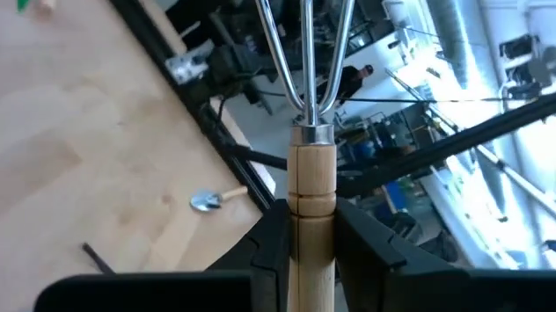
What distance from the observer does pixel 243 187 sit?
2.108 ft

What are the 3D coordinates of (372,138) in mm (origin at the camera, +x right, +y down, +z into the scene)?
(1690, -312, 5079)

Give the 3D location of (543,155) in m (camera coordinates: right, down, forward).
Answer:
(3.101, -0.009, 3.269)

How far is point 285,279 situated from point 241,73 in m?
0.55

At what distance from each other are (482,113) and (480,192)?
1.19 meters

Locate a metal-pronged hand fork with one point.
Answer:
(310, 156)

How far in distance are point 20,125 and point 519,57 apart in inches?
164.72

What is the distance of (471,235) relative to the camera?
14.472 feet

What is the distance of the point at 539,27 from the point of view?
109.79 inches

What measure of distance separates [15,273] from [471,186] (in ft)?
17.27

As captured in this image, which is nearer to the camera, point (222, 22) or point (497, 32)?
point (222, 22)

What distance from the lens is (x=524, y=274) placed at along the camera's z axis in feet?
0.11

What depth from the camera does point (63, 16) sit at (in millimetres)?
416

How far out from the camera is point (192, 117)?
614 mm

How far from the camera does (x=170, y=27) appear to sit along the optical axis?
27.58 inches

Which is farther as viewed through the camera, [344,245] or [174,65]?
[174,65]

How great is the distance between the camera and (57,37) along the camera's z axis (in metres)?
0.39

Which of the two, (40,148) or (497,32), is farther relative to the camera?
(497,32)
